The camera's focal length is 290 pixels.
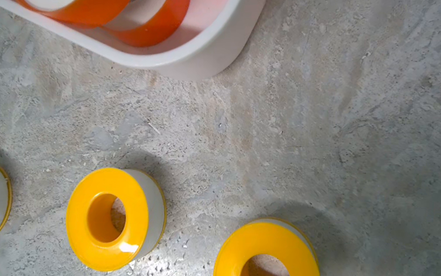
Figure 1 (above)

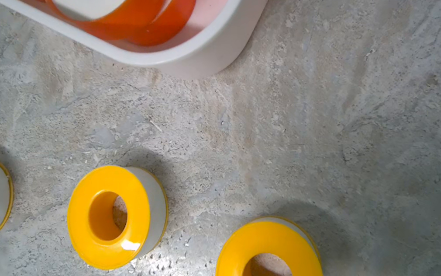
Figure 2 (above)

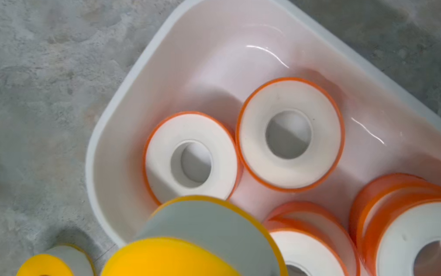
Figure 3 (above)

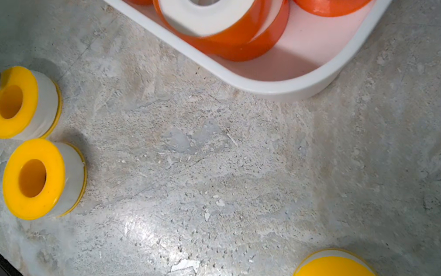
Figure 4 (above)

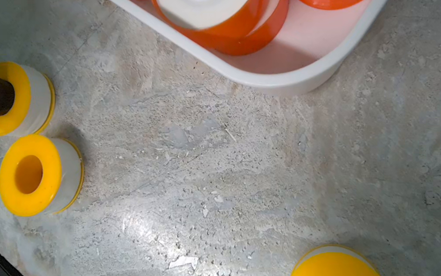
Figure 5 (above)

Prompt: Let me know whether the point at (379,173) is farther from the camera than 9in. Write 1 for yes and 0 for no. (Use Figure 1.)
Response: 0

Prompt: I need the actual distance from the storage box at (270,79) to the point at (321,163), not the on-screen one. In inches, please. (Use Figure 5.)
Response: approx 3.0in

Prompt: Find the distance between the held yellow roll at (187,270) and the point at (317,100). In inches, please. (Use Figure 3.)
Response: Roughly 5.8in in a straight line.

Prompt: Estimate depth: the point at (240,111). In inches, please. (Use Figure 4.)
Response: I'd estimate 8.3in.

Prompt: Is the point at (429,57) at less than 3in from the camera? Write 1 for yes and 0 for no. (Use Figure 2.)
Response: 0

